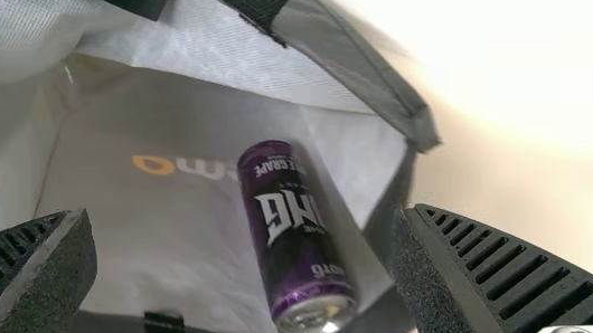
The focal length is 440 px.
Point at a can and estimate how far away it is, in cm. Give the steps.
Pixel: (294, 232)
Opposite edges: (256, 255), (324, 225)
Size in pixels = √((324 − 256)² + (255 − 225)²) = 74 px
True size ≈ 5.2 cm
Depth = focal length × true size / size in pixels = 440 × 5.2 / 74 = 30.9 cm
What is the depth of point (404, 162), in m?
0.20
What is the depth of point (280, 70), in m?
0.21
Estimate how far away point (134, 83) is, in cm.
48.4
